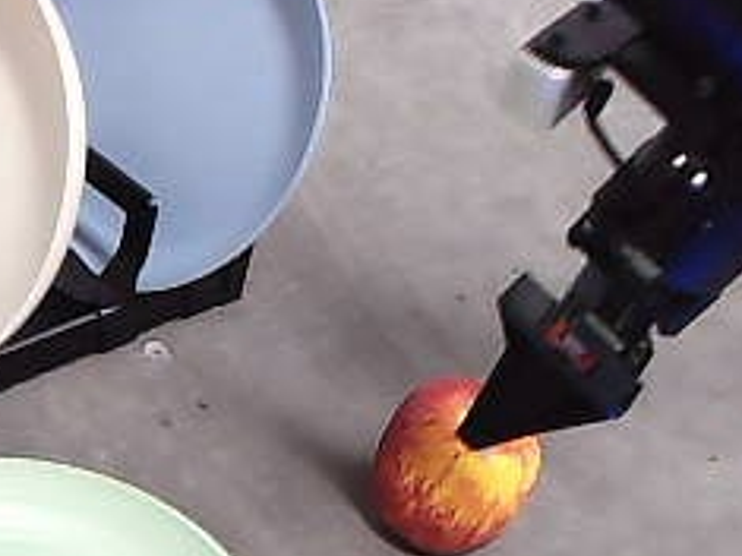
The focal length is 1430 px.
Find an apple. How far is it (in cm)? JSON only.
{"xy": [446, 494], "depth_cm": 62.1}
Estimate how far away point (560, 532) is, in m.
0.68
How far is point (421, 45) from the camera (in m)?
1.04
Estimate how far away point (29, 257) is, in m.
0.59
